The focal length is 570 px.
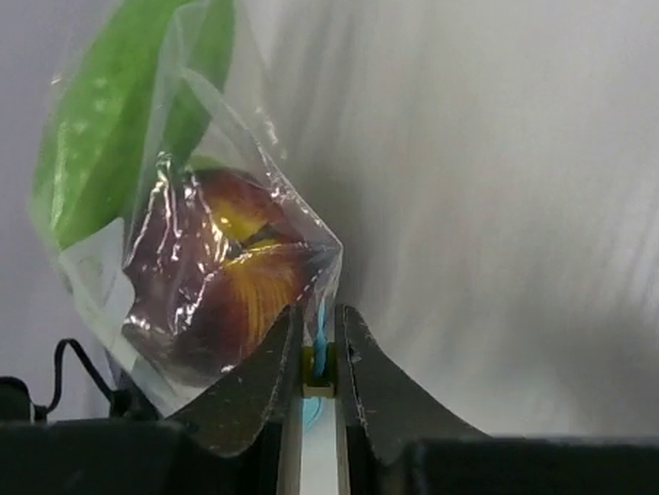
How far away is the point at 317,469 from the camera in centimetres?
23.5

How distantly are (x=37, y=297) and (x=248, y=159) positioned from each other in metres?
0.571

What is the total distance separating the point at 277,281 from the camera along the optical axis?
6.76 inches

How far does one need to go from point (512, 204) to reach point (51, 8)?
583 mm

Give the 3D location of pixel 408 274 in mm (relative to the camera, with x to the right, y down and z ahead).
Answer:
(27, 9, 195)

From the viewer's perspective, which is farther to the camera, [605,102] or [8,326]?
[8,326]

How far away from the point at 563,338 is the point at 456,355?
0.039 m

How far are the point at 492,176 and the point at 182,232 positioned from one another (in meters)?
0.097

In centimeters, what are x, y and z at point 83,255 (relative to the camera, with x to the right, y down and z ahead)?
(-8.6, 0.3, 20.1)

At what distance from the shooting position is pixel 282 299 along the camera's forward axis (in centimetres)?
17.1

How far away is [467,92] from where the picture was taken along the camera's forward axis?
0.176 m

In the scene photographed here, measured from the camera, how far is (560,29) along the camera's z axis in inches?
5.82

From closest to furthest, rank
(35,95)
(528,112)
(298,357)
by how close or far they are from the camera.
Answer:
(298,357) → (528,112) → (35,95)

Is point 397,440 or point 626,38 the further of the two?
point 626,38

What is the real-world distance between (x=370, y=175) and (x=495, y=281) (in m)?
0.076

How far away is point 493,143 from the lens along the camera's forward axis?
0.165 m

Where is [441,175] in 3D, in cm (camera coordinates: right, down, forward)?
(3.6, -2.3, 18.4)

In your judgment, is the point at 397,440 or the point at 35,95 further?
the point at 35,95

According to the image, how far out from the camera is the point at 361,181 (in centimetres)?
22.4

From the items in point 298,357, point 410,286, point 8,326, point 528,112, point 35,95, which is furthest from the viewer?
point 8,326

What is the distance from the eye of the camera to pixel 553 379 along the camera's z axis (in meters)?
0.142

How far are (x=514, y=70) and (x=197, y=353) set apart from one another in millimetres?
127

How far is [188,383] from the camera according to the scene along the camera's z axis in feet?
0.602
